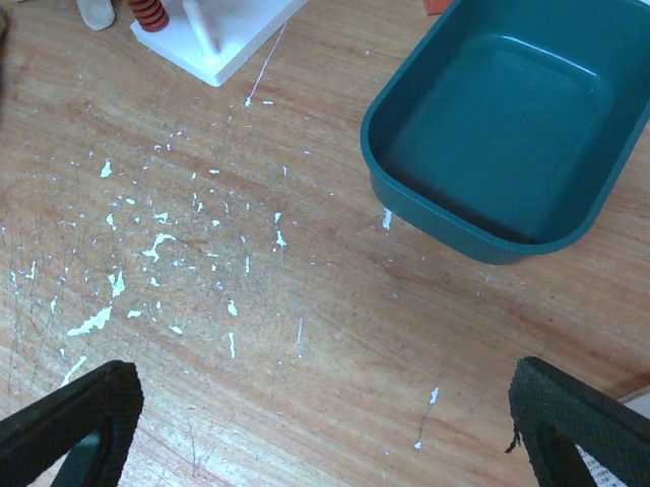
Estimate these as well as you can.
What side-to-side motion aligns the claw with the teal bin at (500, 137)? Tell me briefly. Just about 14.8 centimetres to the right.
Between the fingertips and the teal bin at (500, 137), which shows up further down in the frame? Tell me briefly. The fingertips are further down in the frame.
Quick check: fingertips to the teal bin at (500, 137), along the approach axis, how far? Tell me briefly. 27.4 centimetres from the fingertips.
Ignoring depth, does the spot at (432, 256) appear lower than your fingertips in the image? No.
